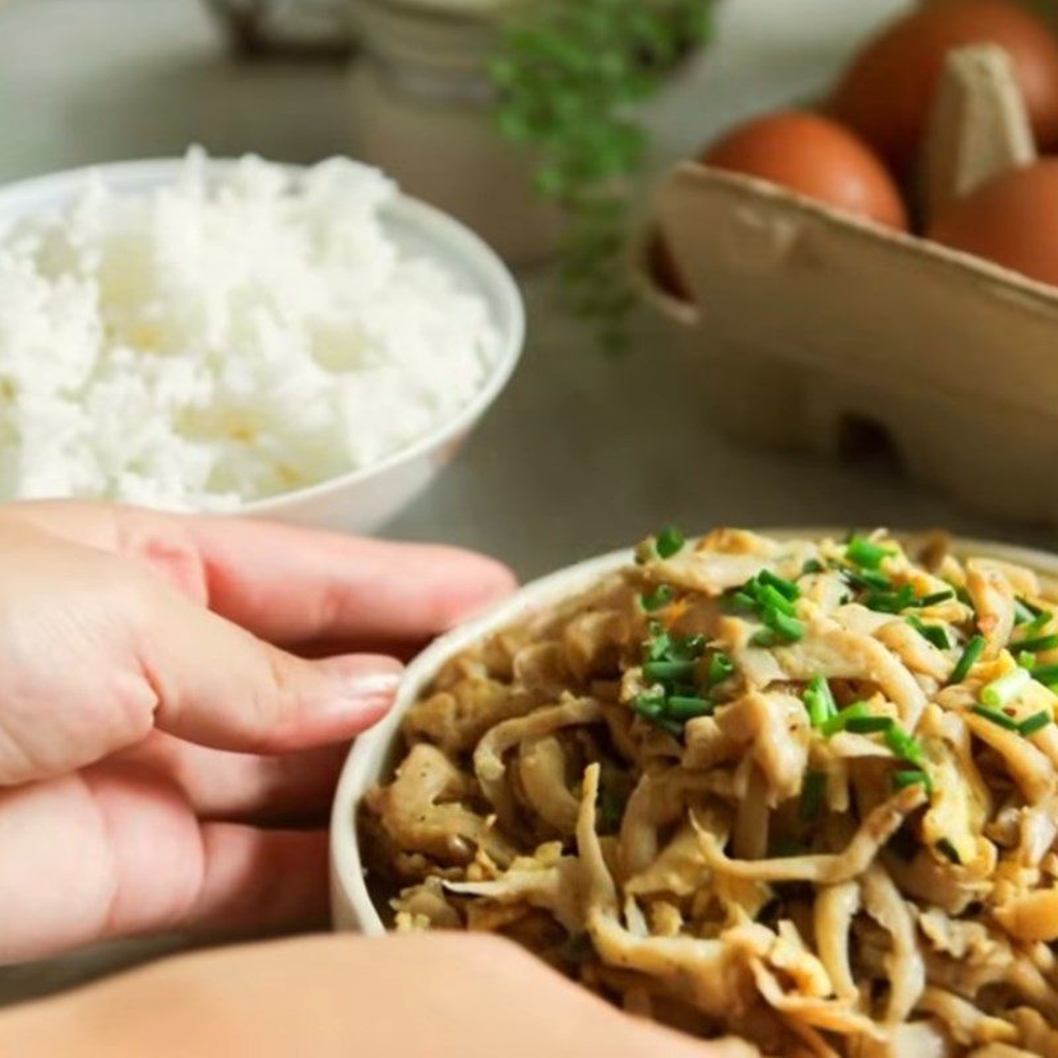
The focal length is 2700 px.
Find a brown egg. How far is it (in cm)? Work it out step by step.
Position in the image: (813, 163)
Edges: (729, 134), (906, 213)
Span in the image = sqrt((906 - 729)**2 + (213 - 134)**2) = 194 px
Real span ~ 4.5 cm
Depth = focal length * real span / span in the image = 2700 * 4.5 / 194 = 62.6 cm
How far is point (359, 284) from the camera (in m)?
0.620
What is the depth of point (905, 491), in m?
0.640
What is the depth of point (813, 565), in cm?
49.7
